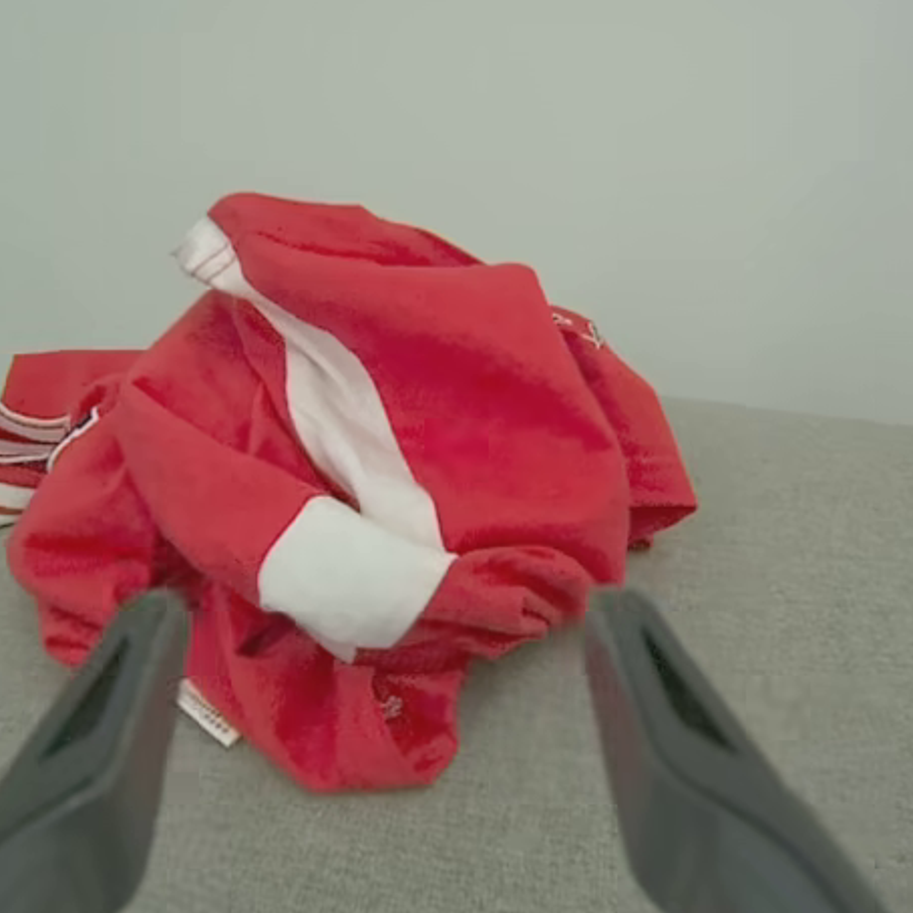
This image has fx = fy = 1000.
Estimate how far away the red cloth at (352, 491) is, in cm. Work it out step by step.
Actual size ≈ 15.2 cm
Edges: (203, 694), (519, 266)
Size in the image = √((519 − 203)² + (694 − 266)²) = 532 px
Distance = focal length × actual size / size in the image = 1000 × 15.2 / 532 = 28.6 cm
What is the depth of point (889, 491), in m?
0.354
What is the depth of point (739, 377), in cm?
66.8
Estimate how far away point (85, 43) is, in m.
0.664
